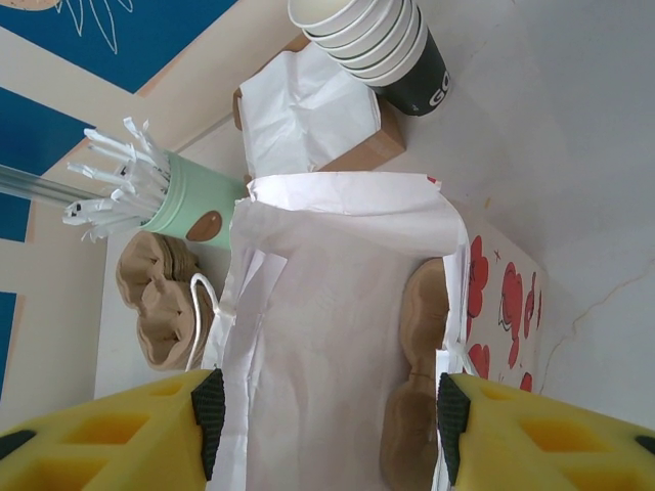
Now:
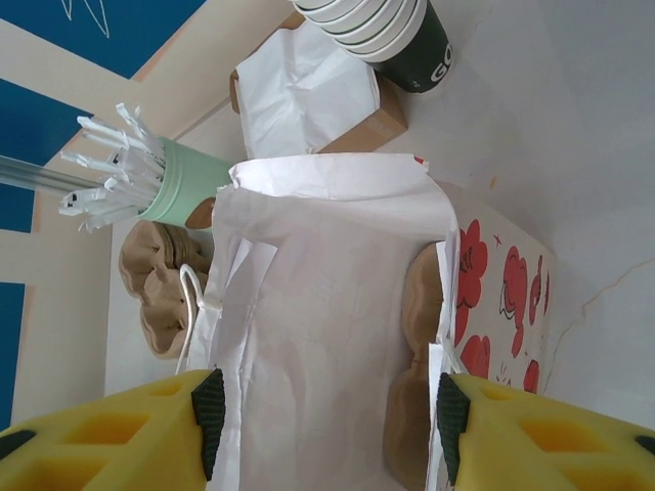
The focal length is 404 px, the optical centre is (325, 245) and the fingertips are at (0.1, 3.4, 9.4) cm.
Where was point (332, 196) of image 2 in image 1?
[346, 211]
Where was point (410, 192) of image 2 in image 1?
[419, 209]
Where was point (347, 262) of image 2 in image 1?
[350, 275]
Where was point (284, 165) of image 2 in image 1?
[301, 180]
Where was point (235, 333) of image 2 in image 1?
[245, 341]
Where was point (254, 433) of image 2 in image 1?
[259, 439]
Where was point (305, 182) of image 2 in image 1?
[320, 197]
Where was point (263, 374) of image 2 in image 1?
[269, 382]
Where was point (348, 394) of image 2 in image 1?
[348, 404]
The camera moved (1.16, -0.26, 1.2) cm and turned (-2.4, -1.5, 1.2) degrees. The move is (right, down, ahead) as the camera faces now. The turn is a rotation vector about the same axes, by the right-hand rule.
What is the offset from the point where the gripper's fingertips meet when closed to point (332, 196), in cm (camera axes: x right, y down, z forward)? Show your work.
In image 1: (346, 211)
Lens distortion: small
With the camera's turn undone = (346, 211) rotated by (2.4, 1.5, -1.2) degrees = (356, 193)
Parallax in x = 356 - 332 = 24 px
Pixels from centre = 356 - 325 = 31 px
Depth = (focal length * move right - pixels from centre * move ahead) / parallax = (404 * 1.16 - 31 * 1.2) / 24 = (468.64 - 37.2) / 24 = 431.44 / 24 = 18.0 cm
Right of the camera = (x - centre x) * depth / focal length = (332 - 325) * 18.0 / 404 = 0.3 cm
Down from the camera = (y - centre y) * depth / focal length = (196 - 245) * 18.0 / 404 = -2.2 cm
From the fingertips = (right, down, depth) - fingertips = (0.3, -2.2, 18.0) - (0.1, 3.4, 9.4) = (0.2, -5.6, 8.6) cm
Would the fingertips close on that exact spot? no
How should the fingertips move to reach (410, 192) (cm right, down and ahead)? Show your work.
In image 1: (419, 209)
Lens distortion: small
With the camera's turn undone = (419, 209) rotated by (2.4, 1.5, -1.2) degrees = (430, 189)
Parallax in x = 430 - 410 = 20 px
Pixels from centre = 430 - 325 = 105 px
Depth = (focal length * move right - pixels from centre * move ahead) / parallax = (404 * 1.16 - 105 * 1.2) / 20 = (468.64 - 126) / 20 = 342.64 / 20 = 17.1 cm
Right of the camera = (x - centre x) * depth / focal length = (410 - 325) * 17.1 / 404 = 3.6 cm
Down from the camera = (y - centre y) * depth / focal length = (192 - 245) * 17.1 / 404 = -2.2 cm
From the fingertips = (right, down, depth) - fingertips = (3.6, -2.2, 17.1) - (0.1, 3.4, 9.4) = (3.5, -5.6, 7.7) cm
Would the fingertips close on that exact spot? no
